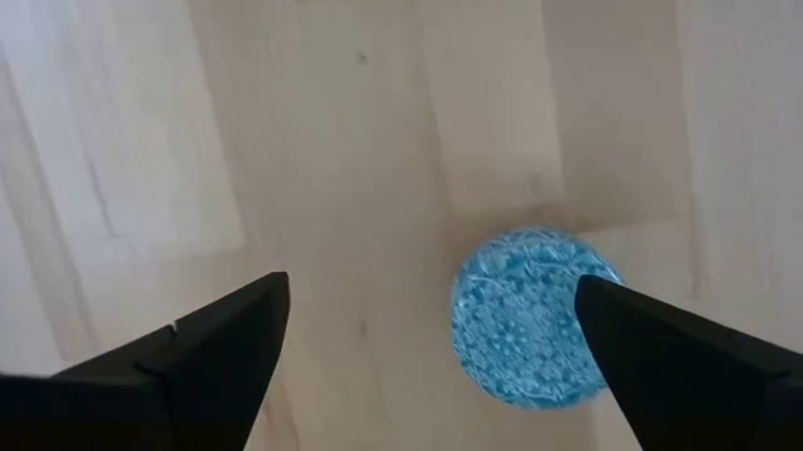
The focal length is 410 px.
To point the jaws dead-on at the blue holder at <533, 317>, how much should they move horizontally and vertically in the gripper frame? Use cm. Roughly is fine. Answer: It's 3 centimetres to the right and 2 centimetres down.
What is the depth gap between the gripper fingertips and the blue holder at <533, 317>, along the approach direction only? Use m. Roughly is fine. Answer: 0.02 metres.
